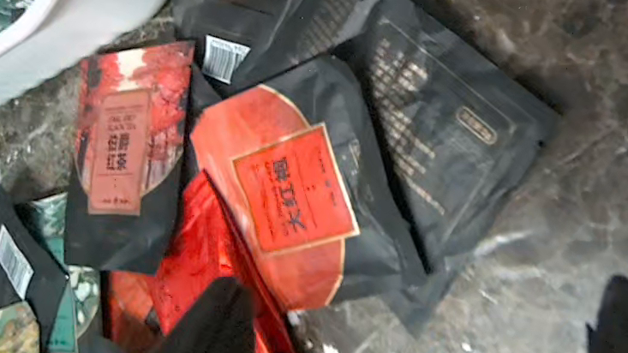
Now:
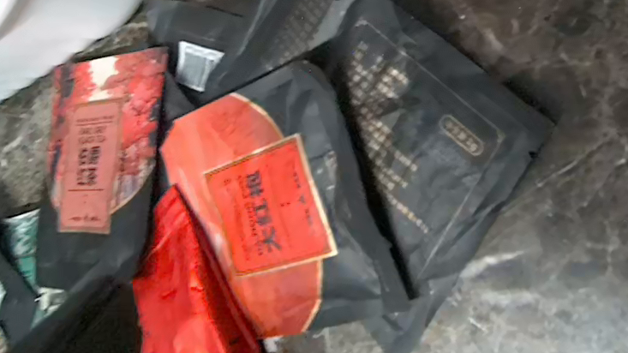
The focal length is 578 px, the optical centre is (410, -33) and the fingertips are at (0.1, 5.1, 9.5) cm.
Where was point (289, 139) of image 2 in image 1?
[315, 127]
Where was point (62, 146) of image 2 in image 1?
[90, 133]
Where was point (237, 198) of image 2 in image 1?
[264, 182]
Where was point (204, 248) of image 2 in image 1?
[231, 228]
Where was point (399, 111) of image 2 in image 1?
[419, 103]
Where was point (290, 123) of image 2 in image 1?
[316, 113]
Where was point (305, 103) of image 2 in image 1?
[331, 94]
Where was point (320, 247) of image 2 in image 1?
[344, 227]
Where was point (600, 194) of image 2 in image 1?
[602, 179]
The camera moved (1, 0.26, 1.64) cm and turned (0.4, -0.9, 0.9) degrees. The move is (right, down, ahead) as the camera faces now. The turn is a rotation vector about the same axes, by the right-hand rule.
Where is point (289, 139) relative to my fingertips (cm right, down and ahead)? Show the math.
Same point in image 1: (315, 127)
Lens distortion: small
With the camera's turn undone = (315, 127) rotated by (-0.4, 0.9, -0.9) degrees = (327, 132)
Disparity in x = 327 - 289 = 38 px
Pixels from centre = 327 - 410 = -83 px
Depth = (focal length · move right - pixels from centre · move ahead) / disparity = (578 · 1 - (-83) · 1.64) / 38 = (578 - (-136.12)) / 38 = 714.12 / 38 = 18.8 cm
Right of the camera ≈ -3.9 cm
Down from the camera ≈ 5.2 cm
Offset = (right, down, depth) - fingertips = (-3.9, 5.2, 18.8) - (0.1, 5.1, 9.5) = (-4.0, 0.1, 9.3) cm
Would closing now pinch that exact spot? no
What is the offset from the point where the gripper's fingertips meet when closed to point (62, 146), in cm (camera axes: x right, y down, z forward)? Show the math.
Same point in image 1: (90, 133)
Lens distortion: small
With the camera's turn undone = (90, 133) rotated by (-0.4, 0.9, -0.9) degrees = (104, 141)
Disparity in x = 104 - 62 = 42 px
Pixels from centre = 104 - 410 = -306 px
Depth = (focal length · move right - pixels from centre · move ahead) / disparity = (578 · 1 - (-306) · 1.64) / 42 = (578 - (-501.84)) / 42 = 1079.84 / 42 = 25.7 cm
Right of the camera ≈ -15.5 cm
Down from the camera ≈ 7.4 cm
Offset = (right, down, depth) - fingertips = (-15.5, 7.4, 25.7) - (0.1, 5.1, 9.5) = (-15.6, 2.3, 16.2) cm
Would closing now pinch that exact spot? no
